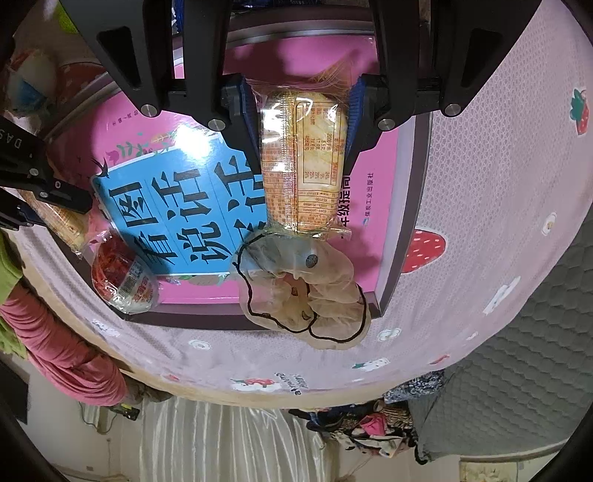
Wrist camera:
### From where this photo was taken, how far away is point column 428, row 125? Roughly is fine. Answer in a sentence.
Relative to the camera, point column 428, row 125 sits at a depth of 9 centimetres.

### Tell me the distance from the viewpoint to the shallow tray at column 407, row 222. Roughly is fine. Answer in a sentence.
In camera coordinates, the shallow tray at column 407, row 222 has a depth of 13 centimetres.

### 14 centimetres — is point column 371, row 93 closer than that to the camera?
Yes

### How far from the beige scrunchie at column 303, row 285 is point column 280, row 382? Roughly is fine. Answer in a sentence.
As the crow flies, point column 280, row 382 to the beige scrunchie at column 303, row 285 is 41 centimetres.

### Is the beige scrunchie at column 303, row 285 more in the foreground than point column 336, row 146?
No

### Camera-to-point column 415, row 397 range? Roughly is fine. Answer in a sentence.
Relative to the camera, point column 415, row 397 sits at a depth of 81 centimetres.

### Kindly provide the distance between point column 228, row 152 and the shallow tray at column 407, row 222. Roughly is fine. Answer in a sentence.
Measured point to point, point column 228, row 152 and the shallow tray at column 407, row 222 are 12 centimetres apart.

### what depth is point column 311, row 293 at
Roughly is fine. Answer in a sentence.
Point column 311, row 293 appears at a camera distance of 16 centimetres.

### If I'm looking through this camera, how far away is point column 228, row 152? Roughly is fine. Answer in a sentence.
In this image, the depth of point column 228, row 152 is roughly 12 centimetres.

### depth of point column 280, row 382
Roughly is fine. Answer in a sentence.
The camera depth at point column 280, row 382 is 43 centimetres.

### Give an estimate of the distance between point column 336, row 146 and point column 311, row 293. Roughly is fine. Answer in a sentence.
Between point column 336, row 146 and point column 311, row 293, the distance is 10 centimetres.

